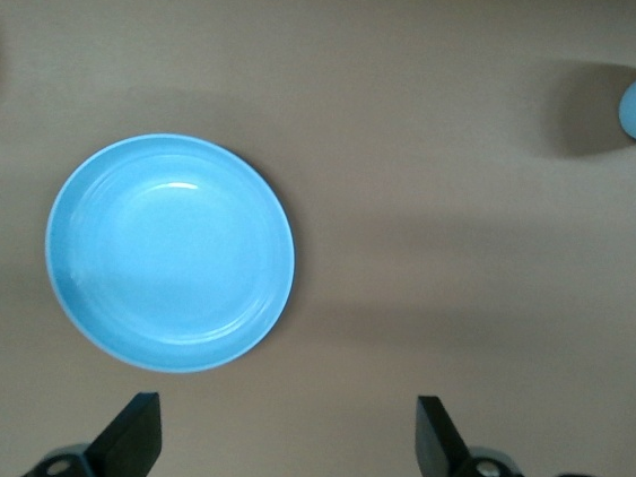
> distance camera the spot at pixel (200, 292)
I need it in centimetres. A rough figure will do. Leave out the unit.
38
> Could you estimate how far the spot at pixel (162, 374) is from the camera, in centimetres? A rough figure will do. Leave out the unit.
40
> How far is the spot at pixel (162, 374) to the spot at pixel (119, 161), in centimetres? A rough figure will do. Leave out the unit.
19
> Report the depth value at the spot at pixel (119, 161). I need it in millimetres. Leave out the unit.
346
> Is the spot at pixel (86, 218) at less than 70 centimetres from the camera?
Yes
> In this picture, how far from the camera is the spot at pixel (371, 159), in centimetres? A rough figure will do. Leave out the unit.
37
